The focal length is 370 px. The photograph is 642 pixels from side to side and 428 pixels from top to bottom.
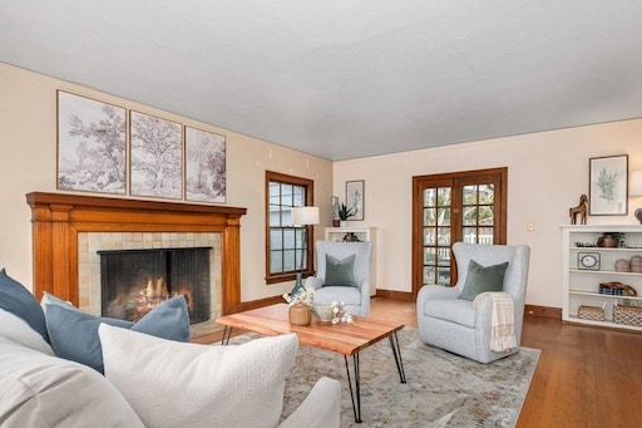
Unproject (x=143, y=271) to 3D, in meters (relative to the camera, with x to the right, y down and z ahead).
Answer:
(-1.89, 0.62, 3.91)

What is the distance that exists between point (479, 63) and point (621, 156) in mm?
2776

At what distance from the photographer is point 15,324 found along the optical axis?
858 mm

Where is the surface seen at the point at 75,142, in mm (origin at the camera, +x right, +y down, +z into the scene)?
(-2206, -641, 3309)

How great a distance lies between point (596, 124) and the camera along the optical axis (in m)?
4.48

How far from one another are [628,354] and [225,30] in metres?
4.34

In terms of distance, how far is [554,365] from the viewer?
305 cm

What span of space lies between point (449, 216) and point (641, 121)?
2.47m

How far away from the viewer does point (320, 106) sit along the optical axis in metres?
3.82

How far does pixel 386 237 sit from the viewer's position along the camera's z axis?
6.15 metres

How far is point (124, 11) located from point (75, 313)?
1.91m

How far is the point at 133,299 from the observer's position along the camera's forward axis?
3.82 metres

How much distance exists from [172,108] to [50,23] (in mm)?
1627

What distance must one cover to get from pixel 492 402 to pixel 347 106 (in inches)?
113

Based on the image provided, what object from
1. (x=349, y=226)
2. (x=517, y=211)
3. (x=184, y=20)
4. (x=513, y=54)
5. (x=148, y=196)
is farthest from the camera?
(x=349, y=226)

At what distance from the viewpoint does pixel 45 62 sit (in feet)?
9.38

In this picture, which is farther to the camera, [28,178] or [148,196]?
[148,196]

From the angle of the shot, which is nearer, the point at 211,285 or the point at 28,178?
the point at 28,178

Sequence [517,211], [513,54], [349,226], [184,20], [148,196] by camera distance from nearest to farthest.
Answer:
[184,20] → [513,54] → [148,196] → [517,211] → [349,226]

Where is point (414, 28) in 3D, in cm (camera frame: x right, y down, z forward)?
(60, -119, 237)

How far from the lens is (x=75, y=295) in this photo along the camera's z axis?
10.5ft

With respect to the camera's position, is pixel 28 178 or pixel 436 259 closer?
pixel 28 178

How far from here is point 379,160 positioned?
6.26 m
